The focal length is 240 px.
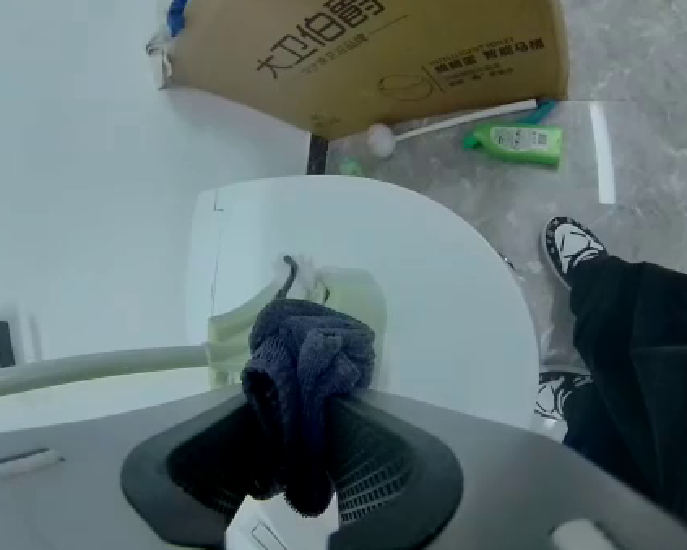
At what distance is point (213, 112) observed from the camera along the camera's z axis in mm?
586

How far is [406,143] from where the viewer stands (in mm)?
703

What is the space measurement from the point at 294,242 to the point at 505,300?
0.22 metres

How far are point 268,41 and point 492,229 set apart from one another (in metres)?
0.66

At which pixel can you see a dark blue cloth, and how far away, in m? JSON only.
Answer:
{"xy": [307, 383], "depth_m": 0.091}

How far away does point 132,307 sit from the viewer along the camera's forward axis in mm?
549

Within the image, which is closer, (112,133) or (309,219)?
(309,219)

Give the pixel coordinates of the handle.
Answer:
(86, 367)

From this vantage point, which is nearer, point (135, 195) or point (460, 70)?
point (460, 70)

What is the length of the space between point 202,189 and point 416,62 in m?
0.66

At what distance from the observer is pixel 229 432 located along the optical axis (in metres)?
0.07

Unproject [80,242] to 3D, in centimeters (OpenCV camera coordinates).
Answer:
(-67.6, -7.7, 41.1)

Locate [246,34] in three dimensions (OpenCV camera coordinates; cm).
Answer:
(-17.8, -50.0, 34.7)

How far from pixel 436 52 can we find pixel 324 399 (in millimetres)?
602

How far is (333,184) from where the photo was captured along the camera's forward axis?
0.24 meters

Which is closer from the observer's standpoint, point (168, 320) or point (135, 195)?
point (135, 195)

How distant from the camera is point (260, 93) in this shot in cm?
57.7

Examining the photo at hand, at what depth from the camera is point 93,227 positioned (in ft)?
1.41

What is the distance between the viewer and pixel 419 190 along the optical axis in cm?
68.8
